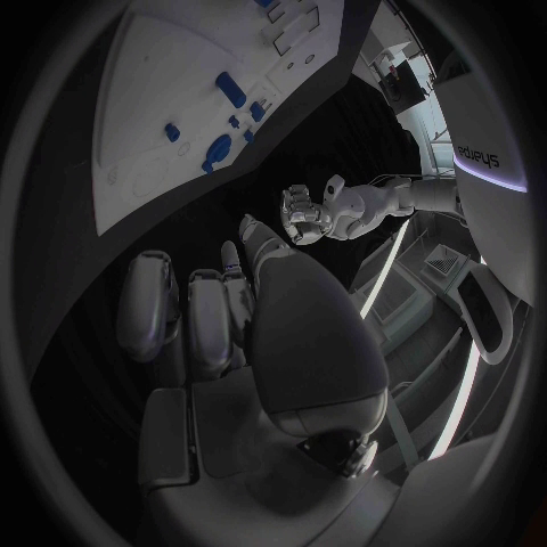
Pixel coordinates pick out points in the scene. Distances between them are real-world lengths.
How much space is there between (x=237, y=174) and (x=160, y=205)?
41.2cm

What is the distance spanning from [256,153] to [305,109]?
250 millimetres

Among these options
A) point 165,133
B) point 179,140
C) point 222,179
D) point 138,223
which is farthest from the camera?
point 222,179

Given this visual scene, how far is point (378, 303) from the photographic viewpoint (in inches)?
75.99

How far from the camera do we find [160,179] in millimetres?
193

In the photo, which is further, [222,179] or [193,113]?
[222,179]

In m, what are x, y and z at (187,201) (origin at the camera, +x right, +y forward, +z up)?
(-0.230, 0.375, 0.161)

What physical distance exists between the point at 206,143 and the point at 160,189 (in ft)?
0.354

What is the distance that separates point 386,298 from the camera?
189.3cm

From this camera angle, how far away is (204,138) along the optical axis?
0.210 m

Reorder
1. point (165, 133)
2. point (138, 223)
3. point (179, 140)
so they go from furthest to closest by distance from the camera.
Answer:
point (138, 223), point (179, 140), point (165, 133)

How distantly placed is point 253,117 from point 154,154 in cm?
18.0

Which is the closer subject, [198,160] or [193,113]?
[193,113]

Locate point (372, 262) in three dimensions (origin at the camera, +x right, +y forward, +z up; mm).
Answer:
(1783, 2323, 142)

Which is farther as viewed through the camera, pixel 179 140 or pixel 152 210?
pixel 152 210

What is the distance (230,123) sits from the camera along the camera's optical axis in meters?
0.233

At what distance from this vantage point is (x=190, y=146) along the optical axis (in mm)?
198

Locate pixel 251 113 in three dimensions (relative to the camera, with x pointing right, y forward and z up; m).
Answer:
(-0.036, 0.236, 0.249)

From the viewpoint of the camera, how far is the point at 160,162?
0.537ft

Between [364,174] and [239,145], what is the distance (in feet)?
3.824

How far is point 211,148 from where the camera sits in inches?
9.88

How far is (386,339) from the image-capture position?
1.659 meters

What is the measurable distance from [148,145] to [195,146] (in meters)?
0.118
